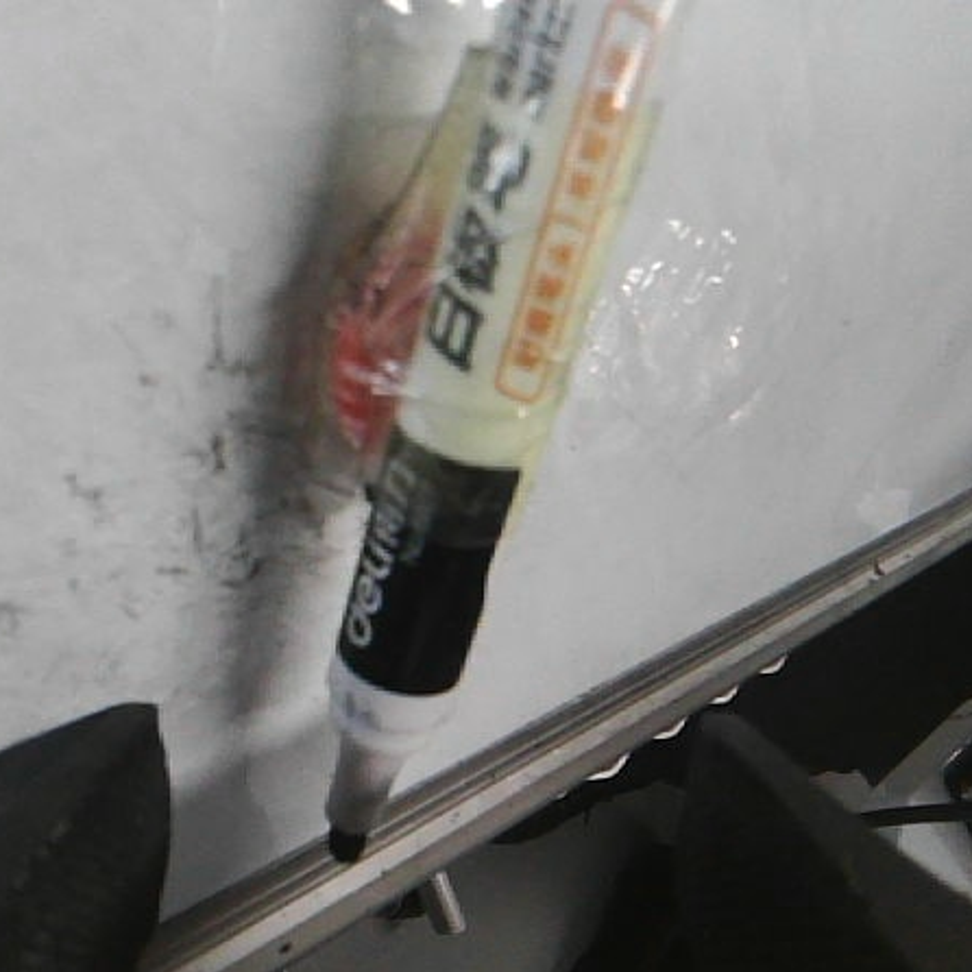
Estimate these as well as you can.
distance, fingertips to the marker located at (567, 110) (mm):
70
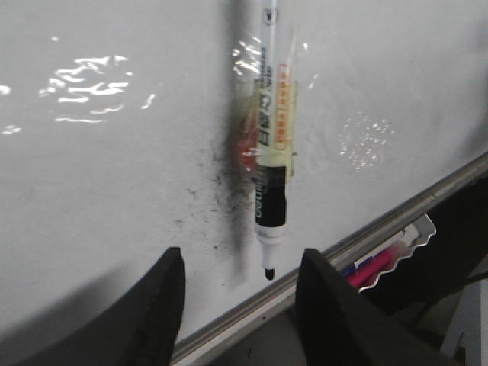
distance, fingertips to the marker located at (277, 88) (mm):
75
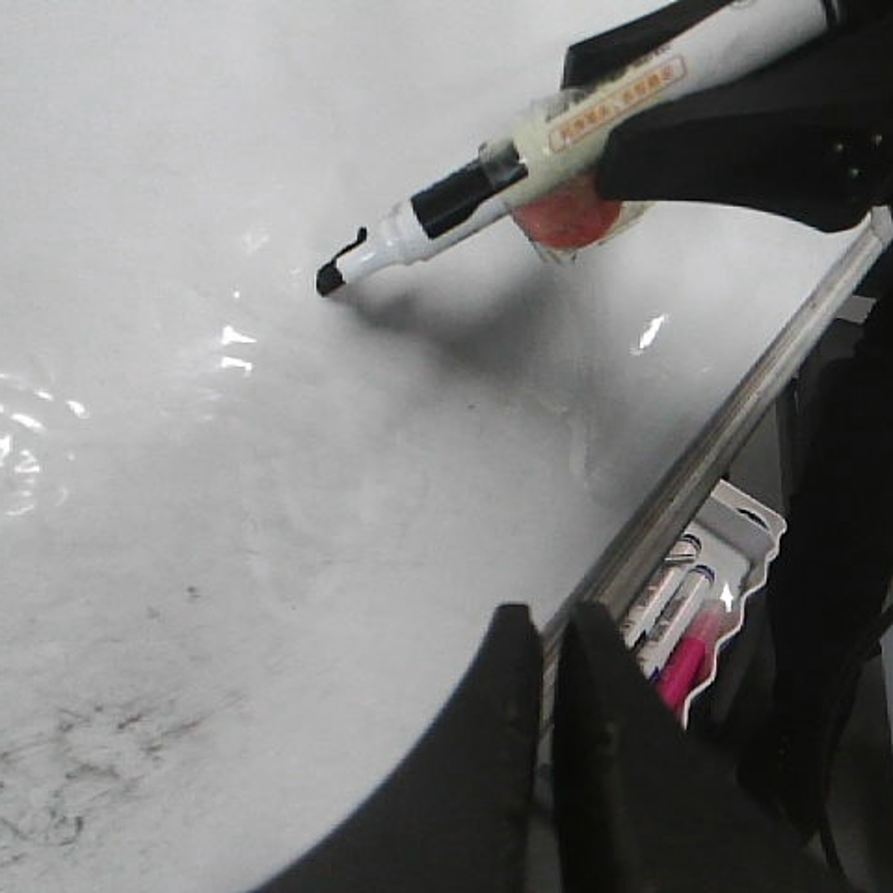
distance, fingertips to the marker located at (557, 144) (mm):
129
